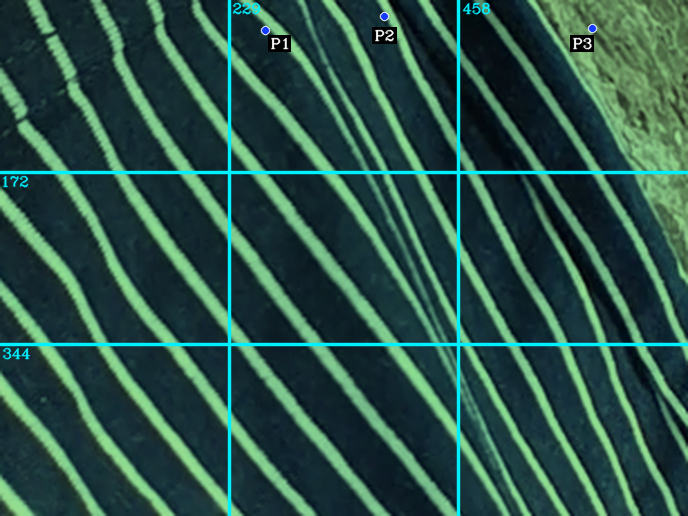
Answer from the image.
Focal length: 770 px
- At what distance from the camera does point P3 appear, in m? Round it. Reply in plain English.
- Point P3 is at a depth of 0.14 m.
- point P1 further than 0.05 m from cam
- Yes
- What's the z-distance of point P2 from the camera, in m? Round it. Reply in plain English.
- In this image, the depth of point P2 is roughly 0.11 m.
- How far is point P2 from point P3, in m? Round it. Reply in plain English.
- The real-world distance between point P2 and point P3 is approximately 0.06 m.
